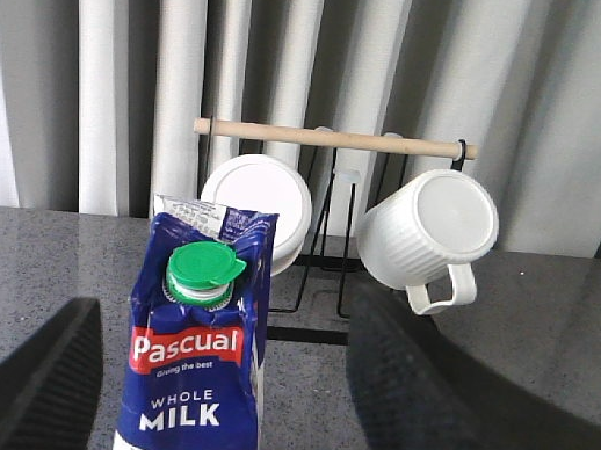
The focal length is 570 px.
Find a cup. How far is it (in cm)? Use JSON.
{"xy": [426, 233], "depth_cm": 42.7}
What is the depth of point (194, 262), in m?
0.251
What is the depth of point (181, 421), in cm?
25.5
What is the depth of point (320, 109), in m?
0.658
